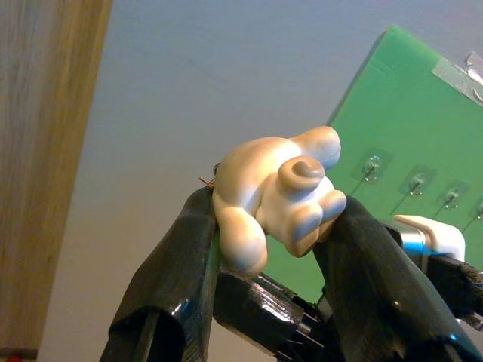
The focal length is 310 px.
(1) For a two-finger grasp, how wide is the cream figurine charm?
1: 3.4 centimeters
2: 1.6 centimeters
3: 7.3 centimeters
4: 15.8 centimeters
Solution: 1
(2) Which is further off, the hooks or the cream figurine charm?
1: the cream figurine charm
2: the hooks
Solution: 2
